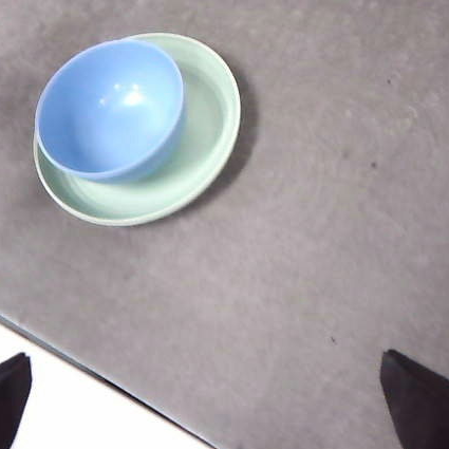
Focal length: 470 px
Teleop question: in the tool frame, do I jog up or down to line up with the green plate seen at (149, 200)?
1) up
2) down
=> 2) down
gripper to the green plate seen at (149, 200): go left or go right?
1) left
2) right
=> 1) left
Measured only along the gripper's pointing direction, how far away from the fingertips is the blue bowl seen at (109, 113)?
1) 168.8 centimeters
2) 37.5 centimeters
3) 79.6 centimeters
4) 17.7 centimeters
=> 2) 37.5 centimeters
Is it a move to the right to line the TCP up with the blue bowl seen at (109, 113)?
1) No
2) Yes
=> 1) No
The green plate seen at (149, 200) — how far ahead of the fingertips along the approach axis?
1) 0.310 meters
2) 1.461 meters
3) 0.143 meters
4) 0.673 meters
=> 1) 0.310 meters
